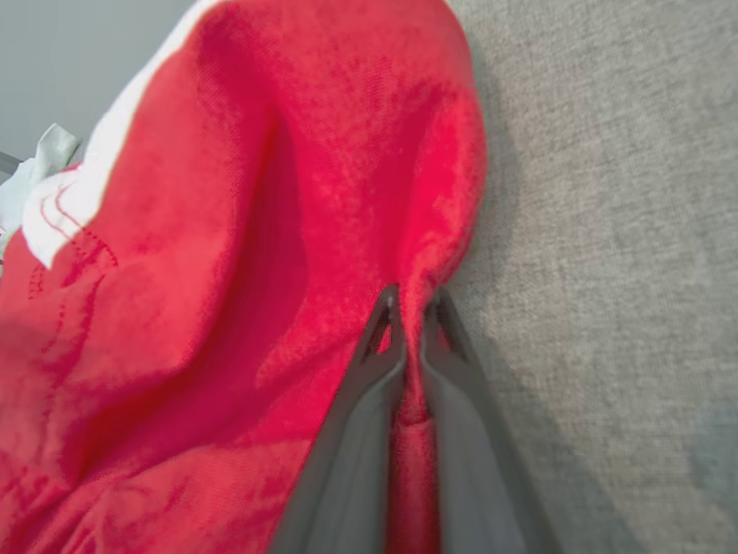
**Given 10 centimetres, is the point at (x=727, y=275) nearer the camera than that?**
yes

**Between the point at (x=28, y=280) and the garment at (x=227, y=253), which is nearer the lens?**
the garment at (x=227, y=253)

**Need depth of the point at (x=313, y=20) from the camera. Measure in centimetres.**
approx. 8.7 centimetres

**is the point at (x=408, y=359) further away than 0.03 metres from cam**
yes

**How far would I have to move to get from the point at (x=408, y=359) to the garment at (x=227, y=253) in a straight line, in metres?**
approx. 0.047 metres

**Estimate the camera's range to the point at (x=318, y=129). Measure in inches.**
approx. 3.7 inches

